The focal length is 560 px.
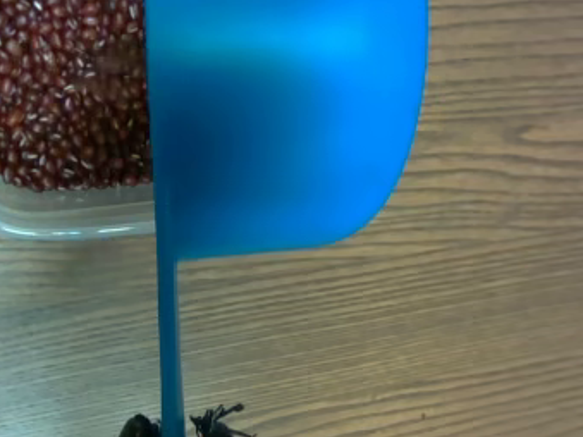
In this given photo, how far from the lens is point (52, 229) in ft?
0.692

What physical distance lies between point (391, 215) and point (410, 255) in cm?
3.1

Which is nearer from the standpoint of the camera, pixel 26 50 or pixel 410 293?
pixel 26 50

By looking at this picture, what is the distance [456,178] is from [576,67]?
0.101 m

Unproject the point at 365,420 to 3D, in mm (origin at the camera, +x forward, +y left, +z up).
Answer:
(380, -48, -135)

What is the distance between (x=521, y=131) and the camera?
0.376 metres

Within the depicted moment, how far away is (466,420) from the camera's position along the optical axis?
0.414 m

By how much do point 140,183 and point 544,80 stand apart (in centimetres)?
25.9

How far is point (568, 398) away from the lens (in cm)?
44.6

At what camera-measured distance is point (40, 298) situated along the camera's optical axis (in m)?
0.279

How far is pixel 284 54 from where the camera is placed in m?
0.089

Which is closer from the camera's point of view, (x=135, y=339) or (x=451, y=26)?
(x=135, y=339)

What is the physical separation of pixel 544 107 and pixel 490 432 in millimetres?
228

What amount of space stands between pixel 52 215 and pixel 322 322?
18.8 cm

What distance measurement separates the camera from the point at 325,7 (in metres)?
0.090

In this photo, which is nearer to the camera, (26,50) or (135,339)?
(26,50)

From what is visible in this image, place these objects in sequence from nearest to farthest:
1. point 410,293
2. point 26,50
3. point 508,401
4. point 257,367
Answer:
1. point 26,50
2. point 257,367
3. point 410,293
4. point 508,401

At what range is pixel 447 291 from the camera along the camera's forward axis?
0.382 m

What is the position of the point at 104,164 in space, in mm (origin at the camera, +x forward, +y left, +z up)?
(254, 88, 26)

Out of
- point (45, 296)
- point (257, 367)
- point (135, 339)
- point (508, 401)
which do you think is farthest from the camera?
point (508, 401)

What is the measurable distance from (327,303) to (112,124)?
6.74 inches

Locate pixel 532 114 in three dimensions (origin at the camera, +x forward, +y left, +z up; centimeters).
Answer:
(37.6, -14.5, 6.3)

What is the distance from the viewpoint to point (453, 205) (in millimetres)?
369
